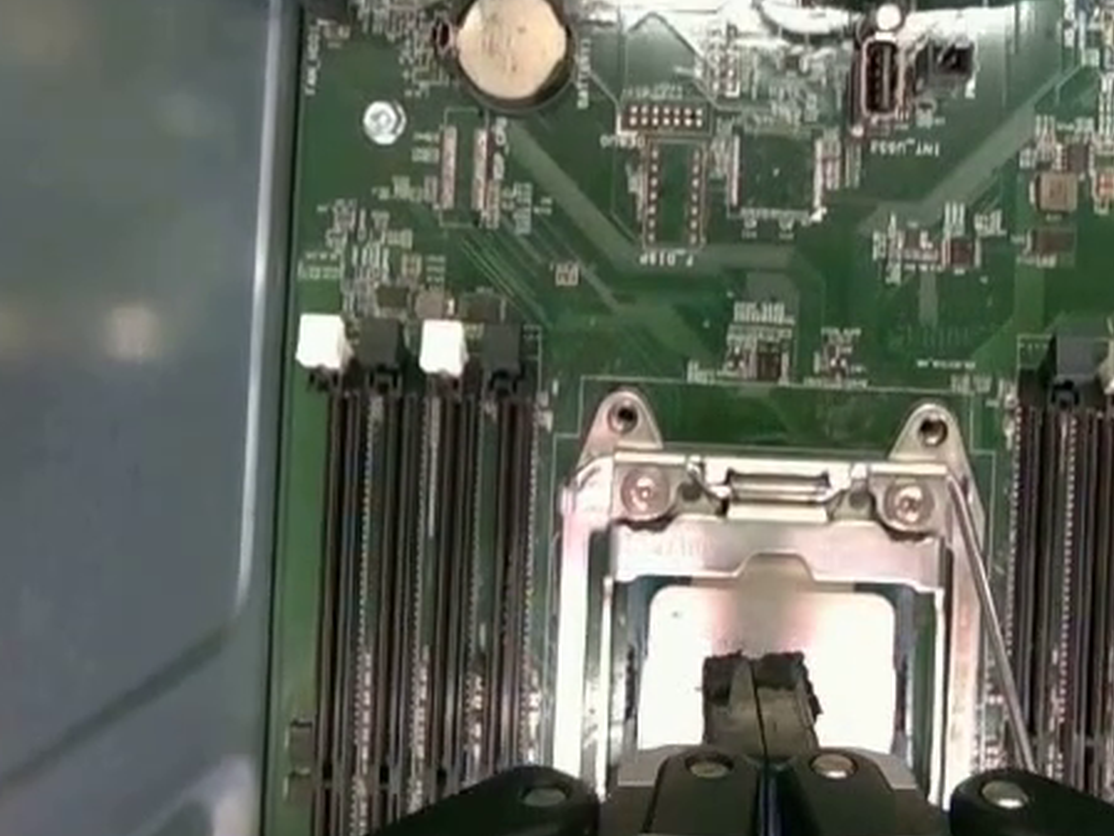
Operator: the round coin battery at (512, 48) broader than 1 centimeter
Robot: yep
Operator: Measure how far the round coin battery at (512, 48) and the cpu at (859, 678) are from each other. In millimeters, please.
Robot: 126 millimeters
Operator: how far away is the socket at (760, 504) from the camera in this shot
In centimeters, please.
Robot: 17.2 centimeters
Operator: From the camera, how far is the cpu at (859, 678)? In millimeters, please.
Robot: 170 millimeters
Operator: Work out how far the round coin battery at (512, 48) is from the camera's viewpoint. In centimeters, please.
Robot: 17.5 centimeters
